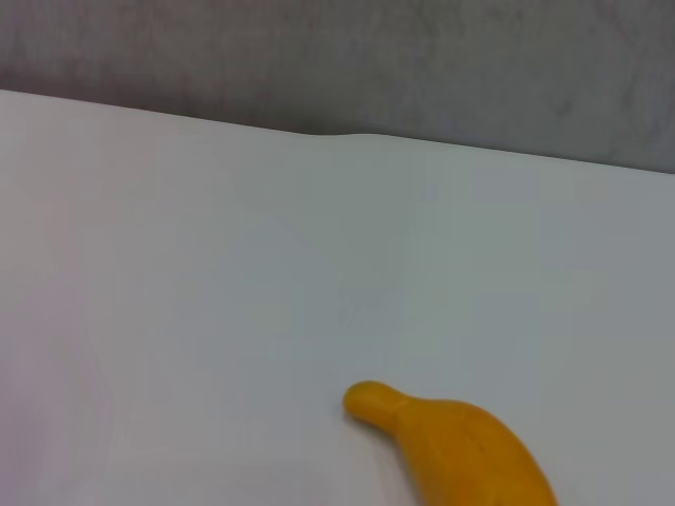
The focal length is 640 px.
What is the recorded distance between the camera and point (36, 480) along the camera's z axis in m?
0.222

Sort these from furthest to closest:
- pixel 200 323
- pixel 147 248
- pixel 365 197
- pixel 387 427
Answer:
pixel 365 197, pixel 147 248, pixel 200 323, pixel 387 427

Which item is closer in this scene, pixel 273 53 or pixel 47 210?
pixel 47 210

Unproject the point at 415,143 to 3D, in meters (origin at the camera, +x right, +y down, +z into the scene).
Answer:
(0.059, -0.092, 0.532)

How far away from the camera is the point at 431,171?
487 mm

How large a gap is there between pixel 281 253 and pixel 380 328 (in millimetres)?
84

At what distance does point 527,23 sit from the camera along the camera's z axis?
0.465 meters

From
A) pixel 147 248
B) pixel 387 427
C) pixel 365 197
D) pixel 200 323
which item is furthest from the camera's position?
pixel 365 197

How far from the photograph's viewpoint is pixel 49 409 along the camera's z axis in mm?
251

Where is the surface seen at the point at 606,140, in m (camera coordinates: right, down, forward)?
(0.201, -0.087, 0.494)

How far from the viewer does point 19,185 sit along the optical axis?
411 millimetres

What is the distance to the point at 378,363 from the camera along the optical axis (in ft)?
0.959

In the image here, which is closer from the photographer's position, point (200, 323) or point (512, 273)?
point (200, 323)

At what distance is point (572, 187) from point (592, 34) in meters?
0.108

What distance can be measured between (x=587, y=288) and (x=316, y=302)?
15.6 centimetres

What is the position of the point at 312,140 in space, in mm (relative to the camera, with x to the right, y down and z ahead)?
(-26, -94, 527)

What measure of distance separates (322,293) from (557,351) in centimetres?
12.1

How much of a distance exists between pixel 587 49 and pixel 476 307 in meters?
0.238

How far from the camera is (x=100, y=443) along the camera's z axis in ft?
0.785

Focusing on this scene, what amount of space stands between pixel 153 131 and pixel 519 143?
293mm

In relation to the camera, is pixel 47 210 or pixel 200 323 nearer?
pixel 200 323

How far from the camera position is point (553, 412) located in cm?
27.5

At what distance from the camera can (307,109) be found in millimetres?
547
